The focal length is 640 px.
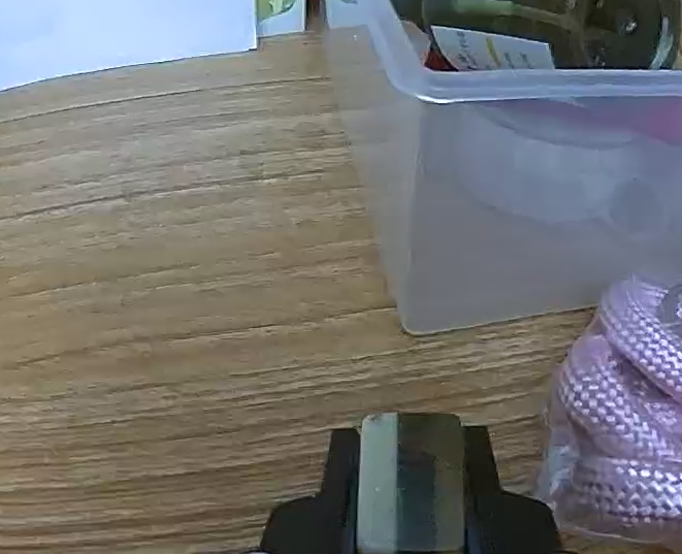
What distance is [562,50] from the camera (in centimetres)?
11.7

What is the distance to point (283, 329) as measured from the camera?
15.5 cm

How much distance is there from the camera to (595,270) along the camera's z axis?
14.7 centimetres

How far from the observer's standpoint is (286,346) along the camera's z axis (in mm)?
151

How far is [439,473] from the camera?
9.4 centimetres

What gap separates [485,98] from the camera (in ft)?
0.32

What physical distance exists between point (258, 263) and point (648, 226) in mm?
100

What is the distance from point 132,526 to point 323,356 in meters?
0.06

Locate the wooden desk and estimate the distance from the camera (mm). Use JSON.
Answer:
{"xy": [105, 345], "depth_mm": 150}

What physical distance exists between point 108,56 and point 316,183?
0.381 ft

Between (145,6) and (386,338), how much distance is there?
0.544 feet

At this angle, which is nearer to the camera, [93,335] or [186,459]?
[186,459]

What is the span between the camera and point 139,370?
0.478 feet

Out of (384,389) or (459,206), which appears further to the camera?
(384,389)

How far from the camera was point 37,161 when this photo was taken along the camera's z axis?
200 millimetres

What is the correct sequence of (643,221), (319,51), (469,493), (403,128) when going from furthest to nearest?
(319,51) > (643,221) > (403,128) > (469,493)

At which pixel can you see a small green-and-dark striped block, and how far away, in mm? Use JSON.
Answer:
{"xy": [412, 484], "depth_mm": 93}

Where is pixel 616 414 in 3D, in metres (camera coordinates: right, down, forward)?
(0.052, 0.026, 0.111)

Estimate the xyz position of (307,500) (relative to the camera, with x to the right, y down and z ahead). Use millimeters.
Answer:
(-6, 34, 93)
